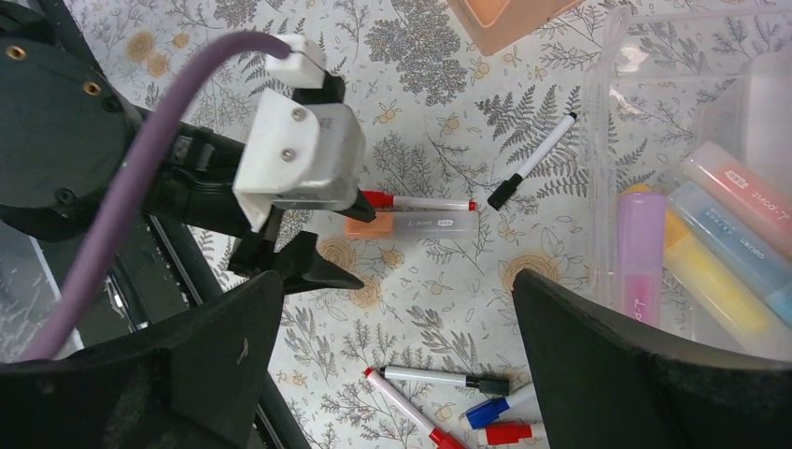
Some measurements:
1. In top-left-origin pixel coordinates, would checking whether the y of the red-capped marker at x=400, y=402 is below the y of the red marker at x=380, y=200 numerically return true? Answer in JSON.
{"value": "no"}
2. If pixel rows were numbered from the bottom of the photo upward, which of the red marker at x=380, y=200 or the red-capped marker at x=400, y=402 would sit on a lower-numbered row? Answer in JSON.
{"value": "the red-capped marker"}
